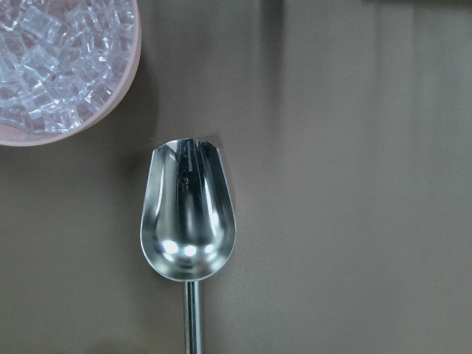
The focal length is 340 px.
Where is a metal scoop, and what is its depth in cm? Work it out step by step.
Position in the image: (187, 221)
Edge pixels: (141, 246), (233, 246)
Span in pixels = 233 − 141 = 92 px
Actual span ≈ 9.2 cm
Distance = focal length × actual span / span in pixels = 340 × 9.2 / 92 = 34.0 cm
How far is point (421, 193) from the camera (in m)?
0.38
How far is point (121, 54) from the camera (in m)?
0.31
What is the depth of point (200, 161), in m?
0.36
